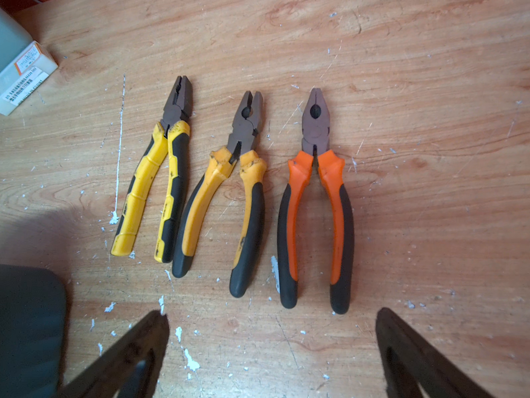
How much do the fingers need to go left or right to get in line with the long-nosed orange-and-black-handled steel pliers near (316,111)? In centimetres, please. No need to be exact.

Right: 4cm.

How much do the fingers need to go left or right to get in line with the white carton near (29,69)? In centimetres, please. No need to be exact.

Left: 33cm.

Range to the long-nosed orange-and-black-handled steel pliers near (316,111)? In centimetres, please. No need to be exact.

About 19cm.

What vertical correction in the tool frame aligns the tool tip with the long-nosed orange-and-black-handled steel pliers near (316,111)? In centimetres, please. No need to be exact.

Up: 6cm.

Tell me how much farther the gripper must advance to line up with the white carton. In centimetres, please. No need to be exact.

About 28cm.

